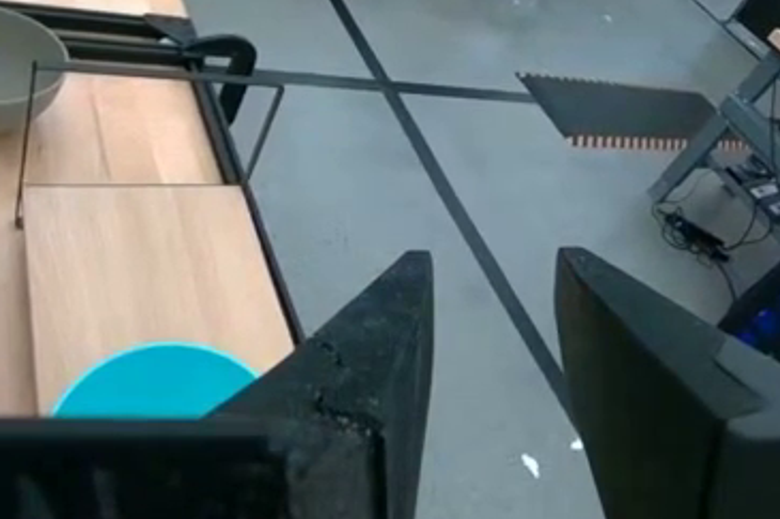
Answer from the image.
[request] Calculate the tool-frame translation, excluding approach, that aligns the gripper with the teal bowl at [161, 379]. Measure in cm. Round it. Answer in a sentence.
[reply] It's 19 centimeters left and 25 centimeters down in the gripper's frame.
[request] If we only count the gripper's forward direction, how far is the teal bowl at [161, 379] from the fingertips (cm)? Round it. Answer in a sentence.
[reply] Along the gripper's pointing direction, the teal bowl at [161, 379] lies ahead of the fingertips by 29 centimeters.
